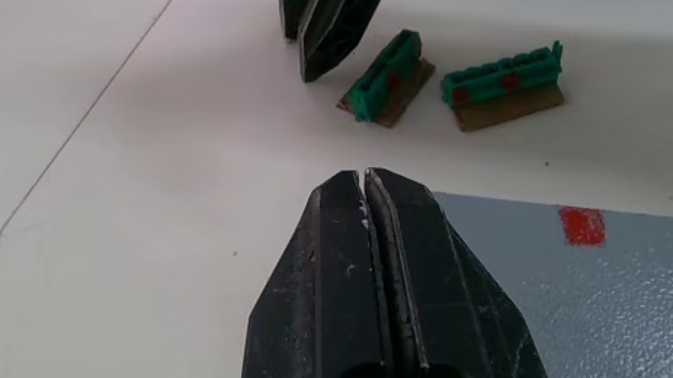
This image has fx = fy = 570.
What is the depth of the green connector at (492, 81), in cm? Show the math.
Physical size ≈ 4.8 cm
Edge pixels: (442, 97), (560, 61)
Apparent size = √((560 - 442)² + (97 - 61)²) = 123 px
Distance = focal length · physical size / apparent size = 570 · 4.8 / 123 = 22.2 cm
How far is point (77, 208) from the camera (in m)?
0.25
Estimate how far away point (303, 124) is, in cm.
25.3
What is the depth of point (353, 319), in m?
0.06
